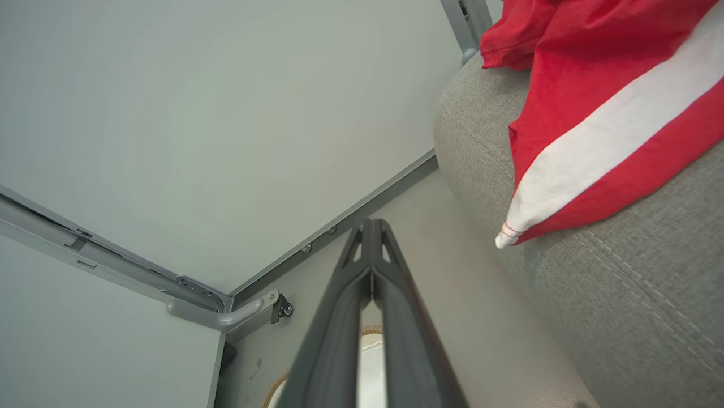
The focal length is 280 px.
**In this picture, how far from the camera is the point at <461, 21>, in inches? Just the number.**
21.9

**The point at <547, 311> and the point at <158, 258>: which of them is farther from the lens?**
point at <158, 258>

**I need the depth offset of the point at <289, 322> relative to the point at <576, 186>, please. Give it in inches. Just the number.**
23.9

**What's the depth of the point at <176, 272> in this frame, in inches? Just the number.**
31.6

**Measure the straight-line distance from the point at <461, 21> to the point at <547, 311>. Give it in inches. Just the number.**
22.5

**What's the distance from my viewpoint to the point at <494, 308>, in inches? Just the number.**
18.8

